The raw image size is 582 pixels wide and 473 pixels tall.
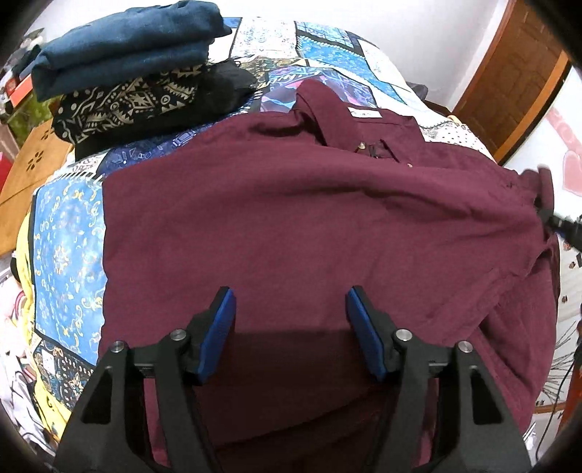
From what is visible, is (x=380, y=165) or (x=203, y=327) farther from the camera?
(x=380, y=165)

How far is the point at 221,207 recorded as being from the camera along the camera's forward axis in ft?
0.498

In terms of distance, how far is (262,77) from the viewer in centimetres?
30.1

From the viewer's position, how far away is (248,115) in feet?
0.660

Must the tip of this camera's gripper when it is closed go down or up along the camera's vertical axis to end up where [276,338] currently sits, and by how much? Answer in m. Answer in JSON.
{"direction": "down", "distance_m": 0.023}

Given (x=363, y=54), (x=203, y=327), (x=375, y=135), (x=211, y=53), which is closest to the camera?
(x=203, y=327)

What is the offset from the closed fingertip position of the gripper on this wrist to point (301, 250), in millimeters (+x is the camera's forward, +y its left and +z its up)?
(5, -6, 25)

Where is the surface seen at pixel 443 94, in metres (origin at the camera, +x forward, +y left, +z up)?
(1.445, -1.464, 1.356)

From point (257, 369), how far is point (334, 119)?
0.726ft

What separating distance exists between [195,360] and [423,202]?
0.549ft

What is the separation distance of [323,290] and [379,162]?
0.109 m

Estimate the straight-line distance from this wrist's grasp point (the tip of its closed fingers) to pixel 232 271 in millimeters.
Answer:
40

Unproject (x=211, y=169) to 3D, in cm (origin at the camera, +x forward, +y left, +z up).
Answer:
(16.7, 6.5, 5.3)

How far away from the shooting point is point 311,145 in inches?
7.18

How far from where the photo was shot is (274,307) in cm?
12.3

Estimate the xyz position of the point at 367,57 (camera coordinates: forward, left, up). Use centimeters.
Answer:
(50.4, -23.8, 55.6)

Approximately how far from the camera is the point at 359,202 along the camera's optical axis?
14.9cm

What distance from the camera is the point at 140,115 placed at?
19.0 cm

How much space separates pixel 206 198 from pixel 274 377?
0.418 ft

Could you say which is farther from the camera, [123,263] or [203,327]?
[123,263]

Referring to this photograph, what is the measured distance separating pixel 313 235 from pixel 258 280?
43 millimetres

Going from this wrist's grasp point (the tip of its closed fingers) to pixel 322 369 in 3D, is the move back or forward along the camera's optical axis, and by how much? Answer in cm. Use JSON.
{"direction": "back", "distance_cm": 2.5}

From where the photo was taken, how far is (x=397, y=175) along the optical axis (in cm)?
14.4

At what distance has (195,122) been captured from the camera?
234mm

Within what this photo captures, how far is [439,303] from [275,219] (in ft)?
0.405

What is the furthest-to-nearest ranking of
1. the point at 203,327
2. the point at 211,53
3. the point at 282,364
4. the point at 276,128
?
the point at 211,53, the point at 276,128, the point at 282,364, the point at 203,327

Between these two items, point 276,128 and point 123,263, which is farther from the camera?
point 276,128
